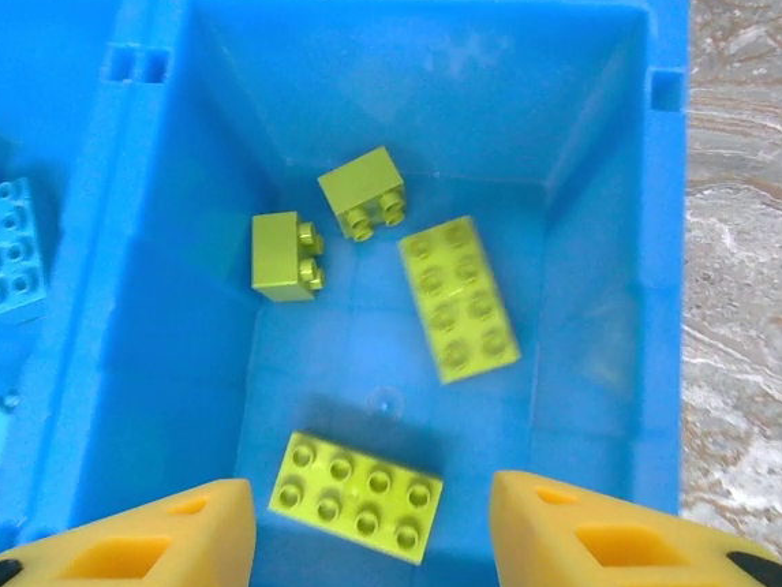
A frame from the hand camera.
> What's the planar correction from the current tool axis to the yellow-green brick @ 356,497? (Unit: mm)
Left by 4 mm / down by 88 mm.
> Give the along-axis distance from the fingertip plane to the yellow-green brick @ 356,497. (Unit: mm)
~87 mm.
